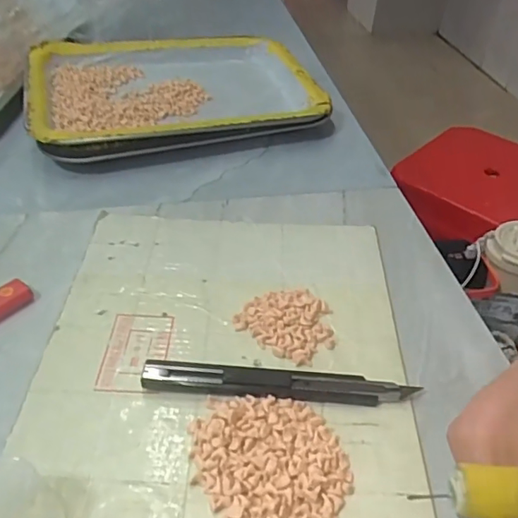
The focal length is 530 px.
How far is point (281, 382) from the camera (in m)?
0.276
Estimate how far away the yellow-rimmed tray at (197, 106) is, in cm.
49.6
